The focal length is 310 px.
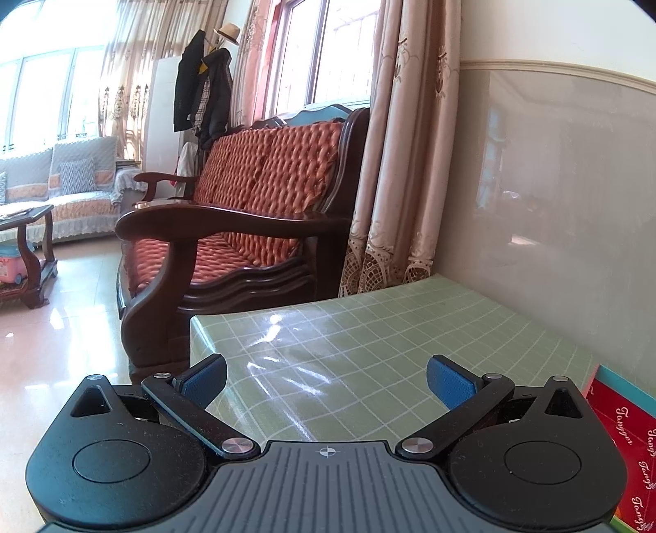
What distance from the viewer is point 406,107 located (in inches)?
22.21

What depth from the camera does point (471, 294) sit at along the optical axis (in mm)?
574

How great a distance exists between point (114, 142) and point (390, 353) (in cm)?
308.2

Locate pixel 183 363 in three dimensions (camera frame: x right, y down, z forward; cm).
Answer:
(-33.9, 18.8, 64.4)

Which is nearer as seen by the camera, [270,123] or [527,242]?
[527,242]

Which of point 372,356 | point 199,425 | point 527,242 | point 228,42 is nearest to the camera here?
point 199,425

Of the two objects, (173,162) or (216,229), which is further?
(173,162)

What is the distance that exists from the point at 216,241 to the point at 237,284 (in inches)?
22.96

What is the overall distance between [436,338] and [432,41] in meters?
0.65

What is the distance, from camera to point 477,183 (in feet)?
1.97

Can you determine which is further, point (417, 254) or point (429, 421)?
point (417, 254)

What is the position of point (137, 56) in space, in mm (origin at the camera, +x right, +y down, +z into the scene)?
(-2023, -2402, 2093)

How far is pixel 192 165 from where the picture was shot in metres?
1.91

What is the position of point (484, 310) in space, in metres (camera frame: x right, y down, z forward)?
(0.284, 0.050, 0.506)

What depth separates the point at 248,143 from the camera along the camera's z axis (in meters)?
1.26

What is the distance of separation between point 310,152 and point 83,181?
7.714 feet

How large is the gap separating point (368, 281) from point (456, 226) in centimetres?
24.5

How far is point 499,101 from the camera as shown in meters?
0.51

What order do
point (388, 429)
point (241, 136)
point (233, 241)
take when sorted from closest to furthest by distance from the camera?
1. point (388, 429)
2. point (233, 241)
3. point (241, 136)

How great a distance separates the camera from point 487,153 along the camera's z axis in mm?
566

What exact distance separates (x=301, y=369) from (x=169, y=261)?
42.1 centimetres

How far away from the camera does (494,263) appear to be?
0.59m

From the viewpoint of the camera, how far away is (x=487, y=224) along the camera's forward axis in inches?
23.36
